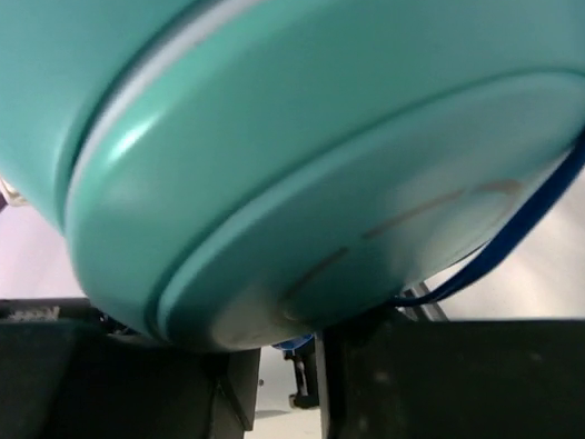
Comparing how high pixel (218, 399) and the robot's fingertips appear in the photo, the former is lower.
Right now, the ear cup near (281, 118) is 0.109 metres from the gripper tips.
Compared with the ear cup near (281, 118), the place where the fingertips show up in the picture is lower.
